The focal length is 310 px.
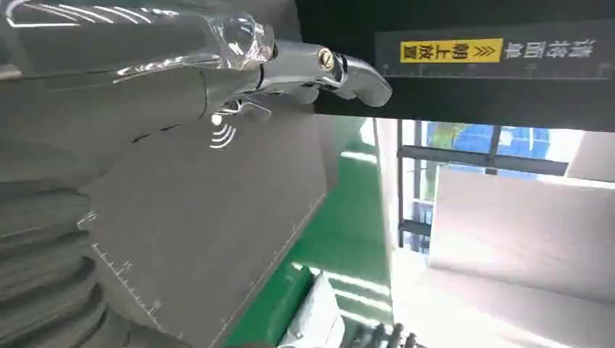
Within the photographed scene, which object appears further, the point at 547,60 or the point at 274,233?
the point at 274,233

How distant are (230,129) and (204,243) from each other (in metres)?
0.109

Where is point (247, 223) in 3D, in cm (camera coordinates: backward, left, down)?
(-33.5, 7.2, 4.7)

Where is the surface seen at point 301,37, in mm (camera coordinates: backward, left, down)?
(-367, 16, -168)

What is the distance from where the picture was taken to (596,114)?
0.246 meters

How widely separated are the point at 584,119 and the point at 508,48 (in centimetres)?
8.3

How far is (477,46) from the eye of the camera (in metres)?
0.273

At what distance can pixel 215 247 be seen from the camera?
298 millimetres

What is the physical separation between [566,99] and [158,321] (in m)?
0.377

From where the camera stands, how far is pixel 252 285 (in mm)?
353

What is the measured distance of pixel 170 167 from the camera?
245mm

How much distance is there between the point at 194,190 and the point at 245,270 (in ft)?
0.388

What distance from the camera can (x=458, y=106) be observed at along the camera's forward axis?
0.307 meters

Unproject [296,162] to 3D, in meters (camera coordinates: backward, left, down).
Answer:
(-0.405, 0.024, -0.023)

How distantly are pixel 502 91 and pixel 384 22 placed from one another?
0.130 meters

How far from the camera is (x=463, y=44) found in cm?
27.8

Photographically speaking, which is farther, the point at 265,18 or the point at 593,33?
the point at 265,18

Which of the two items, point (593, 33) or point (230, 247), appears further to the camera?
point (230, 247)

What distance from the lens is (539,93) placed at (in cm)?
26.1

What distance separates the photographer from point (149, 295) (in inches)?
9.41

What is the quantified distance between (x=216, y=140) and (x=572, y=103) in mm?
301
